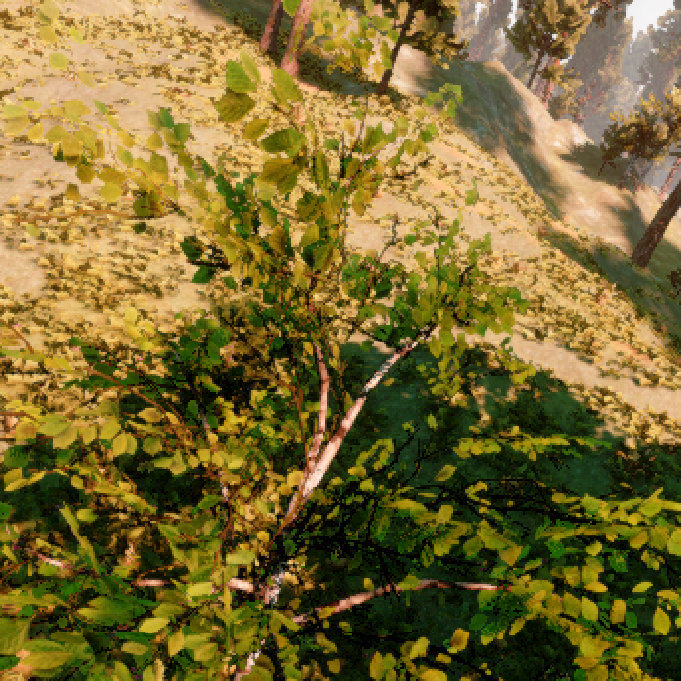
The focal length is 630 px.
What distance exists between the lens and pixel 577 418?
14.1 m

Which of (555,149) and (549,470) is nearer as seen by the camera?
(549,470)

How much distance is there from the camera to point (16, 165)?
1878cm

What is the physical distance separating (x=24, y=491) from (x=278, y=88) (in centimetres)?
912

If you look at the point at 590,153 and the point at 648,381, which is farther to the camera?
the point at 590,153

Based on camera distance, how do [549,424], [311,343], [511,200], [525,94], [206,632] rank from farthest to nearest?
[525,94] → [511,200] → [549,424] → [311,343] → [206,632]

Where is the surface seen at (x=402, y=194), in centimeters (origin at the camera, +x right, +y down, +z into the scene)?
(221, -464, 2175)

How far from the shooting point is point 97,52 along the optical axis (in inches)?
1041

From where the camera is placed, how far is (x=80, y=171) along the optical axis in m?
4.10

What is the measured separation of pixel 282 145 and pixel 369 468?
9.92 metres

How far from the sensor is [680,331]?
23768mm

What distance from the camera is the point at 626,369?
1569cm

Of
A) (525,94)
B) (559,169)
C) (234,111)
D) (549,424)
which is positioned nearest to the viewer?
(234,111)

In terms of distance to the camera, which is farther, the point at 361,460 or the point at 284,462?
the point at 284,462

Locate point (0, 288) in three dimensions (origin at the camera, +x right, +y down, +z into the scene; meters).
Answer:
(-6.86, -0.92, 14.67)

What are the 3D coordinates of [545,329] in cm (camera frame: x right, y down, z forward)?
(547, -26, 1639)

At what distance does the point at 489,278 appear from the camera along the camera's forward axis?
1857cm

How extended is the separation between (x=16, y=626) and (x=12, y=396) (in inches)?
405

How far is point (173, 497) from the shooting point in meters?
10.7

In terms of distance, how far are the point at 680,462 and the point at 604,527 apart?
1195 cm

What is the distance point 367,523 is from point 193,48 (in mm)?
27132

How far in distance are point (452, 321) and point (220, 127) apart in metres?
17.1

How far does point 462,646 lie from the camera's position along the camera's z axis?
175 inches
